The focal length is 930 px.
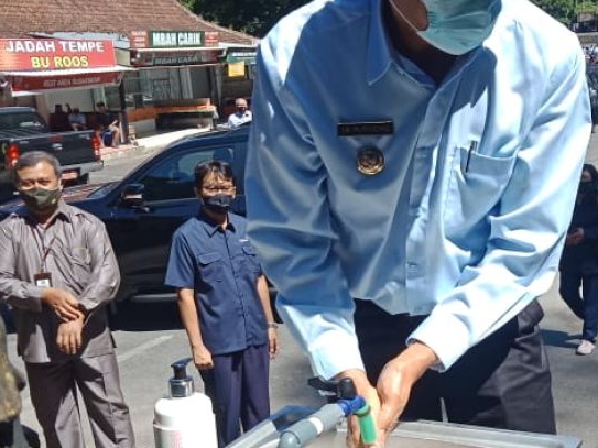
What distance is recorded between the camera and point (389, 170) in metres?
1.95

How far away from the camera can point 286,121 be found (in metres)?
2.00

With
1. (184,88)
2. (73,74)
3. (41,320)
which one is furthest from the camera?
(184,88)

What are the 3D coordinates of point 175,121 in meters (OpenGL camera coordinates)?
(-3.90, 3.30, -30.77)

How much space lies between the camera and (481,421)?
85.1 inches

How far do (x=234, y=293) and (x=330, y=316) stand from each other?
10.3 feet

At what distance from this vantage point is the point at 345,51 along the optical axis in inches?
78.6

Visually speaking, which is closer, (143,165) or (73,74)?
(143,165)

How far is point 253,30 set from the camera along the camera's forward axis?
36.0 m

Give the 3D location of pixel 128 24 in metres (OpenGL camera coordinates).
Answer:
(-5.16, 6.12, -29.61)

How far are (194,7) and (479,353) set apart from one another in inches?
1409

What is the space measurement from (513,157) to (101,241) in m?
3.78

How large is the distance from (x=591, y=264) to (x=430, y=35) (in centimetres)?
559

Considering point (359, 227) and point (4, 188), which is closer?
point (359, 227)

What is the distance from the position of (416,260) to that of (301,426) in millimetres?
460

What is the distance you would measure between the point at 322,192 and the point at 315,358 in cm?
37

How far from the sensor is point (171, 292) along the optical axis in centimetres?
915

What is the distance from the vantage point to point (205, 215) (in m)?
5.33

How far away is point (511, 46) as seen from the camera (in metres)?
1.94

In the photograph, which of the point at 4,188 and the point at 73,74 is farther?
the point at 73,74

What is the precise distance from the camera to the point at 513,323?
2.11 meters

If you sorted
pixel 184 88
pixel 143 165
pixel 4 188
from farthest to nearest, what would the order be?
pixel 184 88, pixel 4 188, pixel 143 165

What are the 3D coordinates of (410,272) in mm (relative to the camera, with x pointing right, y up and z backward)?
(243, -106, -2012)
